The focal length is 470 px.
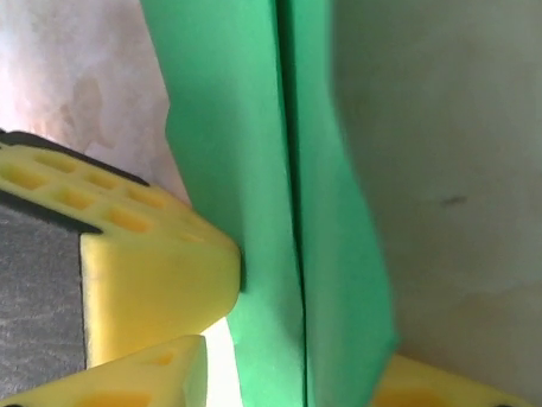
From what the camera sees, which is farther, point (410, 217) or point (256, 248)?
point (256, 248)

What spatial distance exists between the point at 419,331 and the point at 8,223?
0.249 ft

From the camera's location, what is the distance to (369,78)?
81 mm

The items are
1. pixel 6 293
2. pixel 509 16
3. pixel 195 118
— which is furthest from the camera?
pixel 195 118

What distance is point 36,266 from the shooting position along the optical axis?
0.08 m

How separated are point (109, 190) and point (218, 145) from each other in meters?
0.03

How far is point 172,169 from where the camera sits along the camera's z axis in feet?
0.43

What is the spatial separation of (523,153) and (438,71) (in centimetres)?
1.8

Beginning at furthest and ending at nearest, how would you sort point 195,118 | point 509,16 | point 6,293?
point 195,118, point 6,293, point 509,16

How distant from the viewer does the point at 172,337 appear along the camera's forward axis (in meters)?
0.09

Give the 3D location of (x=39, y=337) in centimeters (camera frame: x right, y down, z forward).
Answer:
(-4.3, 2.5, 8.6)

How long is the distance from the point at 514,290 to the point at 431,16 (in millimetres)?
43

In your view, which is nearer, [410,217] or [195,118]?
[410,217]

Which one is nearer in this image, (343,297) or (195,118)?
(343,297)

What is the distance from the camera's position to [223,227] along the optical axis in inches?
4.51

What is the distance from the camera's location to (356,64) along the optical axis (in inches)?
3.22

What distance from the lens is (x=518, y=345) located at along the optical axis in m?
0.07

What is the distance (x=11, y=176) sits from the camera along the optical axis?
3.86 inches

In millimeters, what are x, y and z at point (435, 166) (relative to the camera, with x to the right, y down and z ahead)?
(26, -6, 75)

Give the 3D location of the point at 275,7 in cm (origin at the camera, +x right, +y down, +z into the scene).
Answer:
(0.1, -3.7, 8.7)

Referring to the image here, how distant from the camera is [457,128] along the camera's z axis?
0.07 metres

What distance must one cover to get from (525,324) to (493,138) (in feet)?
0.09

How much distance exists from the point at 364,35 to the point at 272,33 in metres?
0.02
